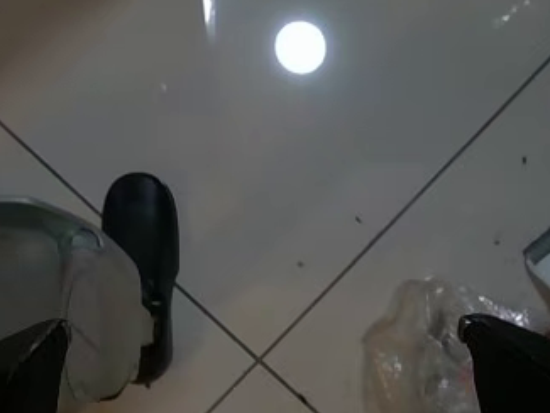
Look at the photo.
**Question:** Estimate how far from the lens the crumpled plastic wrap @ <427, 361> is. [centimetres] Tell me briefly.
**Answer:** Depth: 62.0 centimeters.

**Question:** How far back from the spot at pixel <48, 332> is the spot at pixel <175, 374> along the optical axis? [centimetres] Tell me briefly.
**Answer:** Close to 51.7 centimeters.

**Question:** In this picture, how far from the camera is the spot at pixel <148, 188>? [centimetres] Tell me briefly.
**Answer:** Around 59.0 centimeters.

**Question:** How far back from the lens is the spot at pixel <527, 209>? [centimetres] Tell me briefly.
**Answer:** Approximately 63.1 centimeters.

**Question:** Checking: how far is the spot at pixel <491, 183> from my camera right now? [centimetres] Tell me briefly.
**Answer:** Roughly 62.9 centimeters from the viewpoint.

